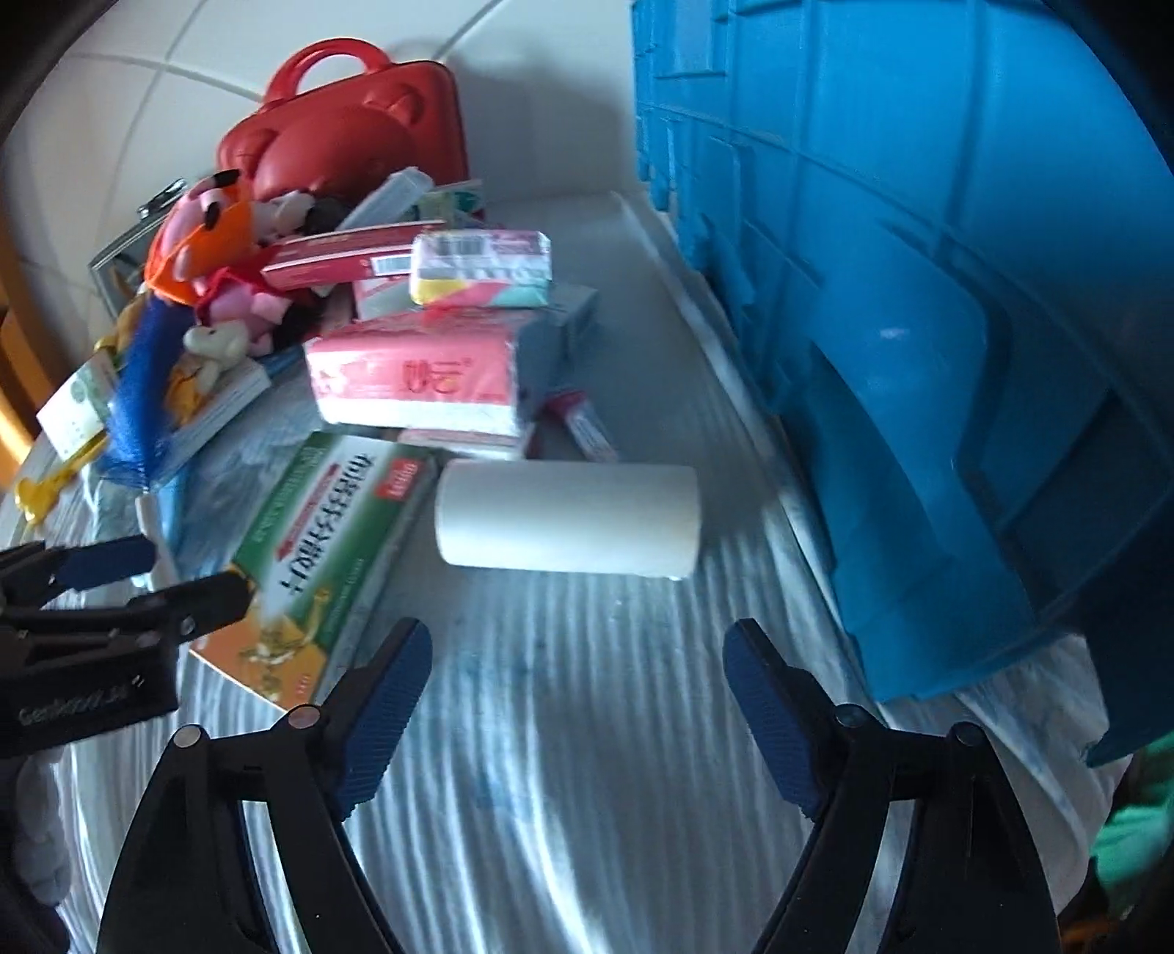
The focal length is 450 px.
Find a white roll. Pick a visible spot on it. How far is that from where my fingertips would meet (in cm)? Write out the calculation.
Where the fingertips would meet: pixel (582, 625), depth ≈ 12.9 cm
White roll: pixel (569, 518), depth ≈ 16.3 cm
Ahead = object depth − fingertip depth = 16.3 − 12.9 = 3.4 cm
Right of the fingertips ≈ -0.4 cm
Down from the fingertips ≈ -3.0 cm
Distance = √(ahead² + right² + down²) = √(3.4² + (-0.4)² + (-3.0)²) = 4.6 cm
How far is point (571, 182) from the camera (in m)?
0.549
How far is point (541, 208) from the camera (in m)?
0.500
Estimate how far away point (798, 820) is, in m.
0.120
